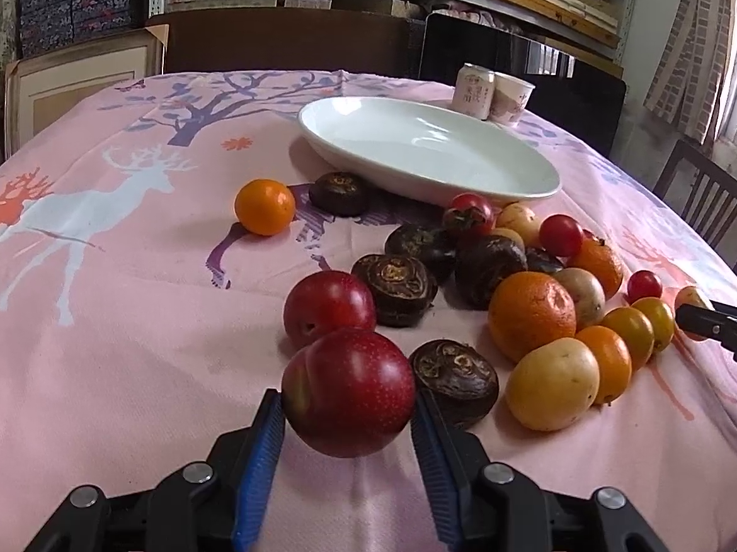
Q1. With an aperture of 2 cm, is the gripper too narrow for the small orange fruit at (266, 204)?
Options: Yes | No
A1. Yes

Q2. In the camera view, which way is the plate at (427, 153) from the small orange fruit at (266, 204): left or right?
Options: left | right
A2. right

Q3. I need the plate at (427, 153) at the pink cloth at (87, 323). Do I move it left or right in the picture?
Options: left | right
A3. left

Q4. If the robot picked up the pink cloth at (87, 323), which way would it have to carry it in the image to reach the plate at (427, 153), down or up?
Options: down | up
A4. up

